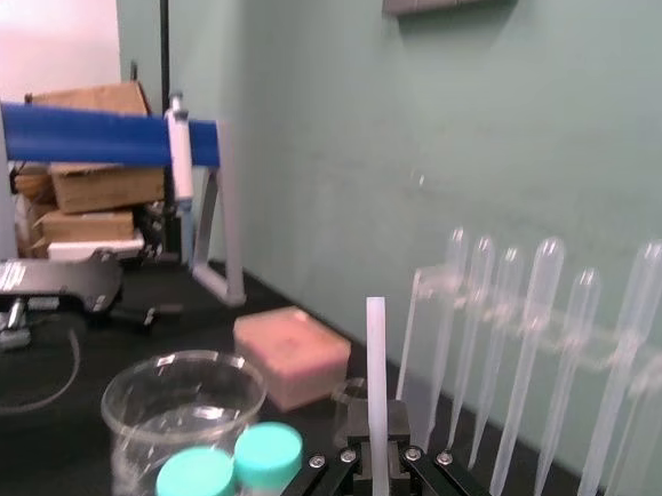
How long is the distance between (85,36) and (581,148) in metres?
2.546

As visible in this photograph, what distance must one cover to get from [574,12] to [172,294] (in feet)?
2.340

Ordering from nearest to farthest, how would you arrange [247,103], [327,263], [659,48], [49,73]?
[659,48], [327,263], [247,103], [49,73]

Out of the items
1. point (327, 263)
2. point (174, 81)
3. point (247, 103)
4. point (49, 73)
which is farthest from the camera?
point (49, 73)

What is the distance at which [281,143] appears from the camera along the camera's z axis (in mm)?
1226

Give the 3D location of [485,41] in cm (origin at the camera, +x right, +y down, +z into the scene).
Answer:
(24.6, -32.9, 70.9)

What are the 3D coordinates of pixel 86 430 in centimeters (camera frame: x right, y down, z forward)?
(-22.0, 16.4, 40.8)

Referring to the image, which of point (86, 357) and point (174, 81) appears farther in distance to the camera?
point (174, 81)

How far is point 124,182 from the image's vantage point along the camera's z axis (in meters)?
1.838

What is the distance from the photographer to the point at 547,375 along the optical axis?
26.23 inches

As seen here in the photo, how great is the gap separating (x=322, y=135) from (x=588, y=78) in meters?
0.607

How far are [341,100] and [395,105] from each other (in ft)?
0.560

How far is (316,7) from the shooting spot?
1.045 meters

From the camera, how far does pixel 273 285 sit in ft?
4.428

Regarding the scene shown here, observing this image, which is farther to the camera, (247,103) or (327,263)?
(247,103)

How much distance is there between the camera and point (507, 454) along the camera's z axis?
279mm

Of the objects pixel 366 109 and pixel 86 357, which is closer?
pixel 86 357

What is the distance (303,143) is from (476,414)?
832 millimetres

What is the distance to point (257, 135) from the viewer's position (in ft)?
4.351

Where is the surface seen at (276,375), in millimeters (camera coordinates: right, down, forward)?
(-55, 128, 453)

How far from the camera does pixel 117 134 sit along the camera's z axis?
0.600 meters

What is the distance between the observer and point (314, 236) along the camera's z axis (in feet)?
3.767

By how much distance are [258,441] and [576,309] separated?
0.181 m
